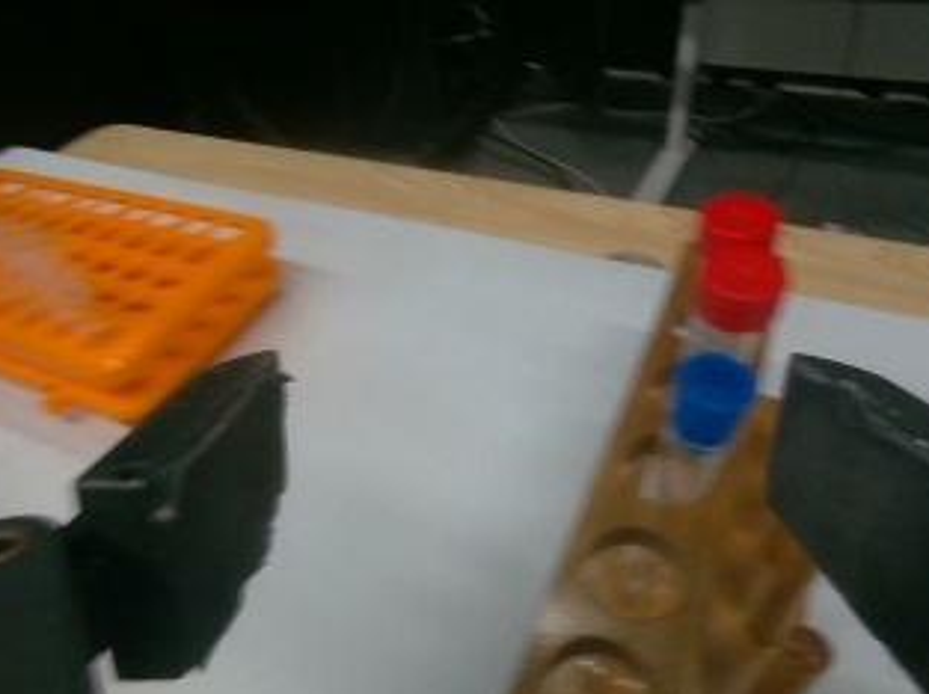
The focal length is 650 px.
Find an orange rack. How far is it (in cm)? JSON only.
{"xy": [176, 268], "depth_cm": 32.3}
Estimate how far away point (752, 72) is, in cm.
187.9
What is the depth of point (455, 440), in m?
0.288
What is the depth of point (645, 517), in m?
0.156
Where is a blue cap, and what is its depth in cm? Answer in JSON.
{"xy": [713, 387], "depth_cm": 13.2}
